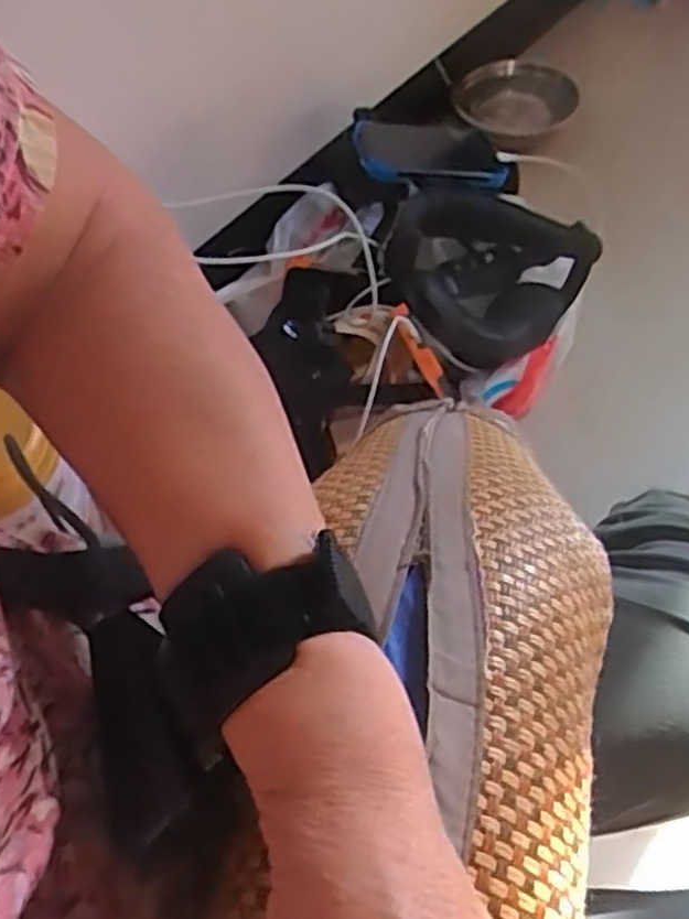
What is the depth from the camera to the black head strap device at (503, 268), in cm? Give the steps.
Edge pixels: (387, 236), (576, 299)
True size parallel to the image plane: about 19.3 cm
Size in the image = sqrt((576 - 387)^2 + (299 - 236)^2) = 199 px
Focal length: about 820 px
Depth = focal length * true size / size in the image = 820 * 19.3 / 199 = 79.5 cm
